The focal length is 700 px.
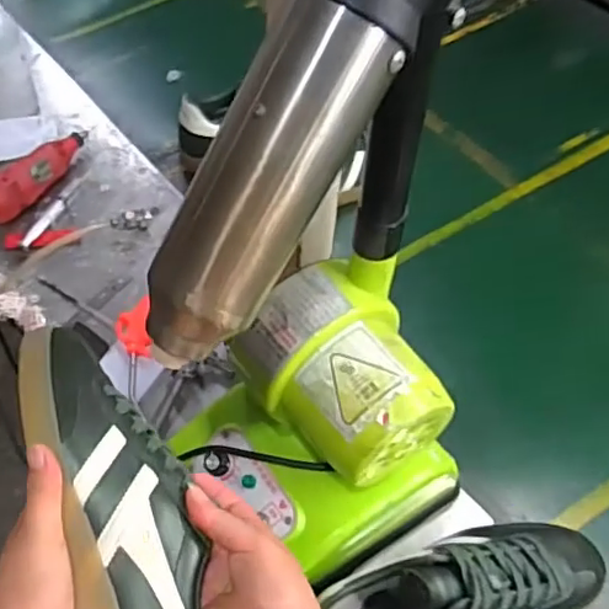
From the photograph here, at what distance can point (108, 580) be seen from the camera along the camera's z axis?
1.227 ft

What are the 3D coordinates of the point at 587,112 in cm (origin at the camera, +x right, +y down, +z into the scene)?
(52.1, -35.5, 143.2)

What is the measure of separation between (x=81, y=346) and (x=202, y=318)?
0.448 ft

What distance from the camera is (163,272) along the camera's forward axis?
0.361 metres

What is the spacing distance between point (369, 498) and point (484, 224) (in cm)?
47.4

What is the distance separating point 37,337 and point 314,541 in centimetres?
28.1

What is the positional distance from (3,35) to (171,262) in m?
0.710

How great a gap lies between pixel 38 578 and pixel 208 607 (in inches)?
3.88

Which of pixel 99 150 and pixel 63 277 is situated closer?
pixel 63 277

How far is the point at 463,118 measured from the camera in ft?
5.535

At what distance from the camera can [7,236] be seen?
83.0 cm

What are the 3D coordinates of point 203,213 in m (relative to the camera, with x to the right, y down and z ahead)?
(-0.053, -0.045, 0.352)

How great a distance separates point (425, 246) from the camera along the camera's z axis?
2.952 ft

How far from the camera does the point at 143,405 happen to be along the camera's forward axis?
27.52 inches

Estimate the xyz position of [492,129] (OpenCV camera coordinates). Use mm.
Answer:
(404, -380, 1650)

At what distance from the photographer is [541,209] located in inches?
36.07

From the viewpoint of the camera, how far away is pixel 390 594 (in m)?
0.582

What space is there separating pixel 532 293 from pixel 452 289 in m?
0.095

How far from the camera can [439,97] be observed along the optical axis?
1.700 metres
